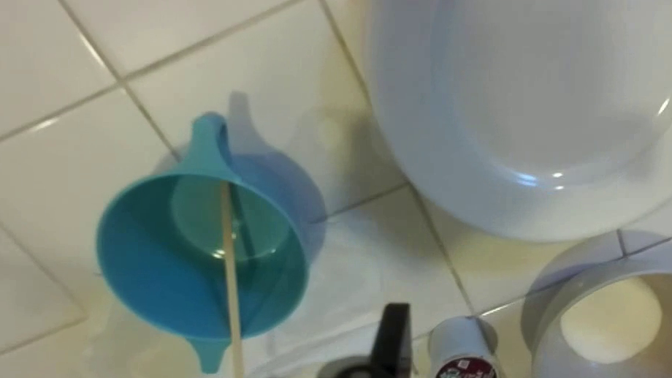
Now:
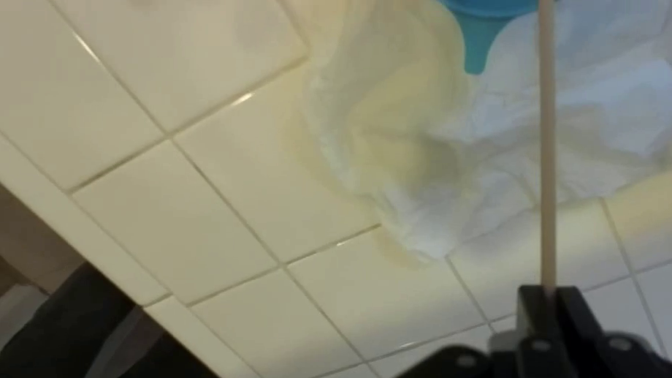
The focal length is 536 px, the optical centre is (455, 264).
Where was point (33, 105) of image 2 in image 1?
out of view
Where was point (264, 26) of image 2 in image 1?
[43, 299]
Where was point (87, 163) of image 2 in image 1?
out of view
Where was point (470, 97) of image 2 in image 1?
[228, 359]
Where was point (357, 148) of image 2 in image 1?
out of view
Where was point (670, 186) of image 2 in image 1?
out of view
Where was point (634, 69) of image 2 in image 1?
[366, 329]
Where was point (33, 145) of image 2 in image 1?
out of view
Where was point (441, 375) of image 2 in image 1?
on the gripper
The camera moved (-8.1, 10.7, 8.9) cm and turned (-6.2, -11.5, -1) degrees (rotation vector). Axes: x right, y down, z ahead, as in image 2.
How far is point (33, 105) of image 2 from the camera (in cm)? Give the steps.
Same point in image 1: out of view, so can't triangulate
Depth by eye ≈ 32.4 cm
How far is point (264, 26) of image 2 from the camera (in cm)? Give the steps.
Same point in image 1: (43, 299)
Lens distortion: small
Corrected for the turn = (43, 299) rotated by (6.2, 11.5, 1) degrees = (193, 235)
Disparity in y = 235 - 26 = 209 px
Pixels from centre = 235 - 264 = -29 px
Depth = (focal length × move down - pixels from centre × move ahead) / disparity = (536 × 10.7 - (-29) × 8.9) / 209 = (5735.2 - (-258.1)) / 209 = 5993.3 / 209 = 28.7 cm
